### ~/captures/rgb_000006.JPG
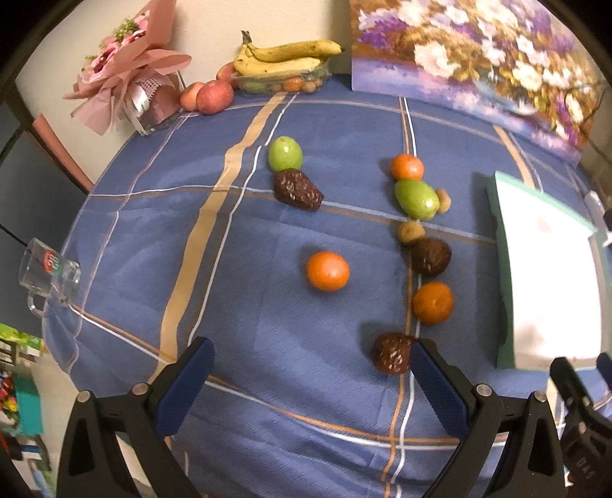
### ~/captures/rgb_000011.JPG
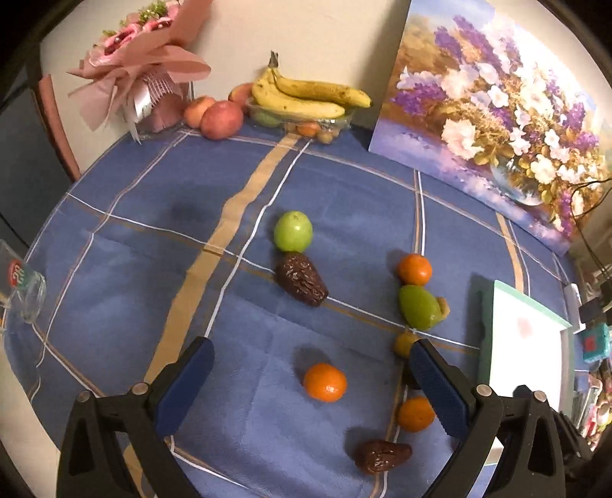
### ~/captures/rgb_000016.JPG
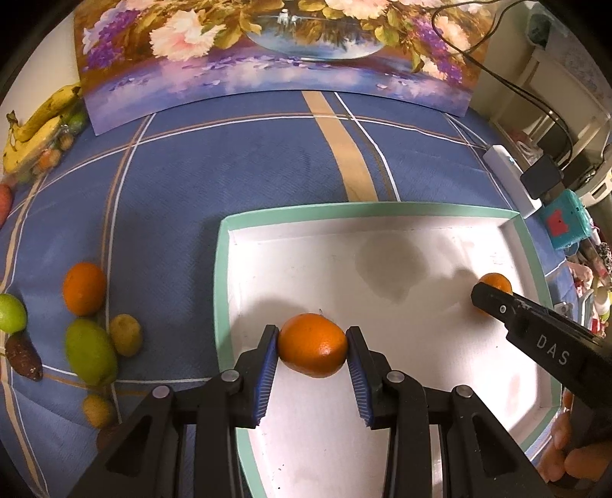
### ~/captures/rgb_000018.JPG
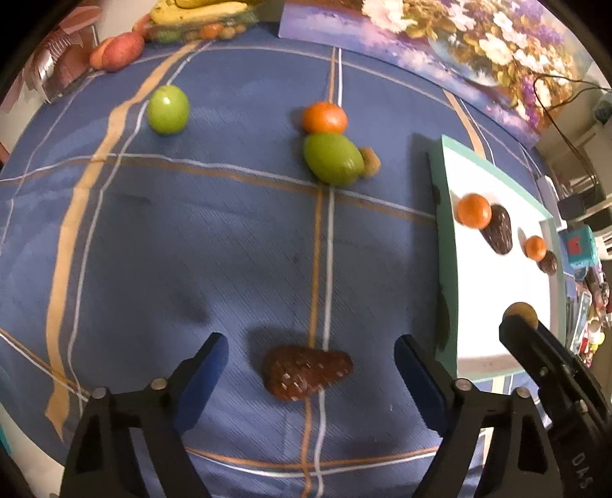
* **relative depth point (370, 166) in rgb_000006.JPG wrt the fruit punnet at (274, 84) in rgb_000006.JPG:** -8.6 cm.
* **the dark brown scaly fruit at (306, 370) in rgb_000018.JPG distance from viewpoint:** 11.3 cm.
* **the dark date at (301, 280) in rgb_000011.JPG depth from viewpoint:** 21.2 cm.
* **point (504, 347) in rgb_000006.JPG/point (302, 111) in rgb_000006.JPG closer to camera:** Point (504, 347) in rgb_000006.JPG.
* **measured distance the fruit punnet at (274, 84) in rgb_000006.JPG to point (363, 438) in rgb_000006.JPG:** 53.5 cm.
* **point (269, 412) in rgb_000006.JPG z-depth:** 16.6 cm.
